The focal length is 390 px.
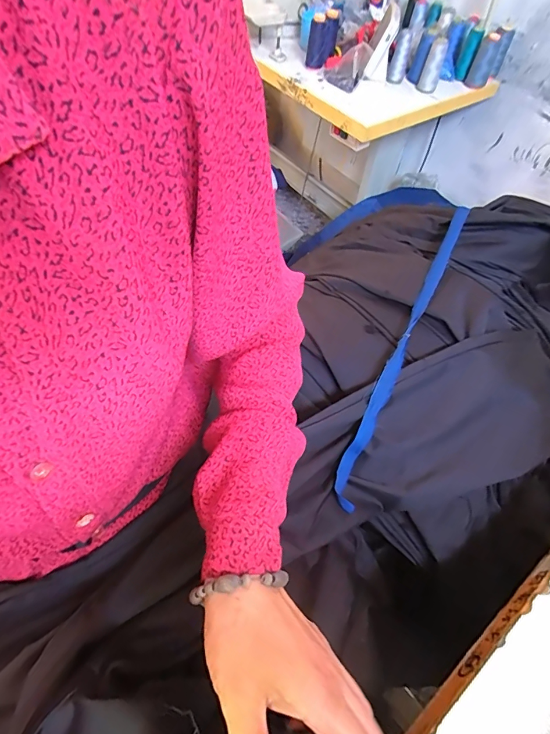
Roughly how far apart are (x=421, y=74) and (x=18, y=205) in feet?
4.135

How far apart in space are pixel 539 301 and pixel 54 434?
802mm

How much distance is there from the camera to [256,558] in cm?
25.0

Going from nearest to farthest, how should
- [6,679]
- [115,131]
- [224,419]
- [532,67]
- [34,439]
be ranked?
1. [115,131]
2. [34,439]
3. [224,419]
4. [6,679]
5. [532,67]

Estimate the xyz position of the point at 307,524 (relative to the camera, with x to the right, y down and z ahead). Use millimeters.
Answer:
(39, 189, 474)

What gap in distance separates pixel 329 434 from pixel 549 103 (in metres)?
1.224

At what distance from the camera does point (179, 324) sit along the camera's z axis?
0.243 metres

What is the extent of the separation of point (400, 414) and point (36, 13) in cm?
48.2

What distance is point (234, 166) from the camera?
0.220 m

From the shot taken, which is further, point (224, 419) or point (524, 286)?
point (524, 286)

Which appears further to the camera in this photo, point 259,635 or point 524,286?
point 524,286

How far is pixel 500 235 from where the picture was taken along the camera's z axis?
0.642 meters

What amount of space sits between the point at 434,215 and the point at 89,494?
66.7 cm

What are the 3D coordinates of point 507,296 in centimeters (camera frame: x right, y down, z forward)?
(38.8, -11.8, 65.9)

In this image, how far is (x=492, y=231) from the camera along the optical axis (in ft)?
2.118

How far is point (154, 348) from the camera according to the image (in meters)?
0.217

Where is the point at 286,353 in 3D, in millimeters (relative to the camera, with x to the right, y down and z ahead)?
(10, -11, 323)

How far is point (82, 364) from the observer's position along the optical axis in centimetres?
20.0

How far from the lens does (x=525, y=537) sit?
0.590 metres

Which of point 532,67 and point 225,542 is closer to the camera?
point 225,542

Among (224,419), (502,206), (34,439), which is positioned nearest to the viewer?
(34,439)

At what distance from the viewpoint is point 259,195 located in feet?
0.782

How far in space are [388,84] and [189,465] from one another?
3.924 ft
